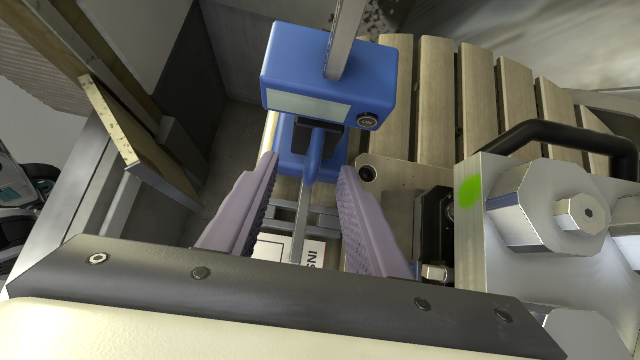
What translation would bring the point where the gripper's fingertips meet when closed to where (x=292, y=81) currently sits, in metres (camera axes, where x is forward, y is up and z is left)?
(-0.037, 0.056, 0.008)

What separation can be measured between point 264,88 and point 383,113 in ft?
0.26

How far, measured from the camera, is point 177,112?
2.047ft

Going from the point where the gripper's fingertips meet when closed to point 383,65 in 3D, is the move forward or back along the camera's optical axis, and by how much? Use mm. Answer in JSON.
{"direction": "back", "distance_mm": 24}

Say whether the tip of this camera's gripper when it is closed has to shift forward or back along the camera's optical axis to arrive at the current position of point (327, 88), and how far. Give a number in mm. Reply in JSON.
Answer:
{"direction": "back", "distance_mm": 35}

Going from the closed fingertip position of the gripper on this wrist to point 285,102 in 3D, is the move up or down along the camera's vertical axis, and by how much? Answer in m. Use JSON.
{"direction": "up", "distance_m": 0.048}

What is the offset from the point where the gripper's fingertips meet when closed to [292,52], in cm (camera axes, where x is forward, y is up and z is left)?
(-3.1, 7.7, 0.9)

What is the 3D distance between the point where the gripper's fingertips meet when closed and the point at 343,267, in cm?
11.4

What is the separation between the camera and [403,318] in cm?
6.8

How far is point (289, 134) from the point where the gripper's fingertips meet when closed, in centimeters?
8.9

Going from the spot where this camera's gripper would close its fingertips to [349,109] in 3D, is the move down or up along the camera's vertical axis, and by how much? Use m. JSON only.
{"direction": "up", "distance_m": 0.043}

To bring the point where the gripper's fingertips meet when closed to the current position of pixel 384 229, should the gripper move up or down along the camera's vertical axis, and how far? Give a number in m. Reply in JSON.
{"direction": "down", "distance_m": 0.028}

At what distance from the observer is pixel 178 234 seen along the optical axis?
79.0 centimetres

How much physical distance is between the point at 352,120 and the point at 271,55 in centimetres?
7.0

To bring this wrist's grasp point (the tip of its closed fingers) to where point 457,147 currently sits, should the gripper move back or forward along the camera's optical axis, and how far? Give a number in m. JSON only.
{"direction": "forward", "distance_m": 0.168}

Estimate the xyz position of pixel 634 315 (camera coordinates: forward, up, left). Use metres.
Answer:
(0.167, -0.083, -0.192)

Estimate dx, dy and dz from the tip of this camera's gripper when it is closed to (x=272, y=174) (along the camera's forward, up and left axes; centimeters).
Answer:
(-3.7, -0.2, 2.1)

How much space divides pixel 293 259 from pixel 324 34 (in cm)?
16.7

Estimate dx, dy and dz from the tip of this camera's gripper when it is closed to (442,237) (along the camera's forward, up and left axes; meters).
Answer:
(0.014, -0.052, -0.109)

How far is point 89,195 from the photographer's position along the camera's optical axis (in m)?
0.43
